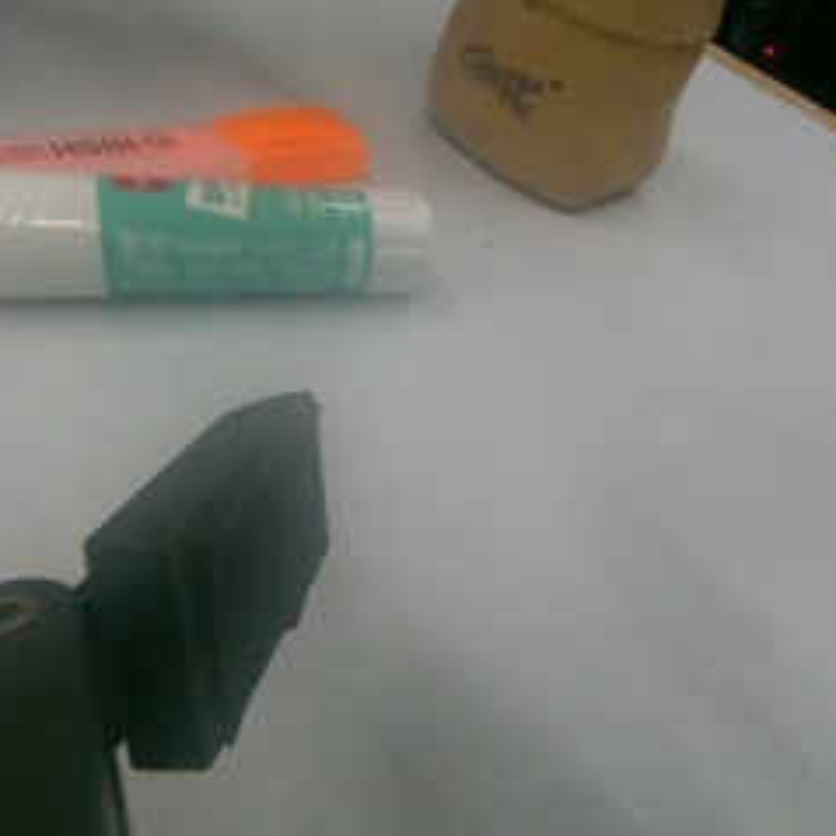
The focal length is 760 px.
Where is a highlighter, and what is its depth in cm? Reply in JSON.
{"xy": [285, 145], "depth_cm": 21.0}
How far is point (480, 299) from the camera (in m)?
0.207
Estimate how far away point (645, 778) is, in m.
0.127
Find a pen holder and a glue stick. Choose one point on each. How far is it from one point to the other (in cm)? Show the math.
Pen holder: pixel (564, 71), depth ≈ 22.3 cm
Glue stick: pixel (54, 232), depth ≈ 14.9 cm
Offset in the image plane ≈ 12.3 cm
Depth offset = 22.3 - 14.9 = 7.4 cm
Distance = √(offset in the image plane² + depth offset²) = √(12.3² + 7.4²) = 14.4 cm
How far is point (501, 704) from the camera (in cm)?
12.9
